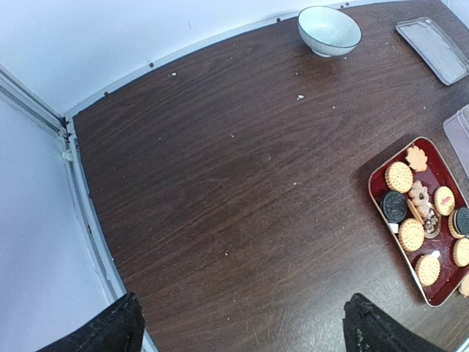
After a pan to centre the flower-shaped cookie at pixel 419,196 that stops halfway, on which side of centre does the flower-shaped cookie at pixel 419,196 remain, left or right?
Right
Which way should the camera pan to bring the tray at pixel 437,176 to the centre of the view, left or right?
Right
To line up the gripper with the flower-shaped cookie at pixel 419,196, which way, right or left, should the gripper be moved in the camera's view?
Right
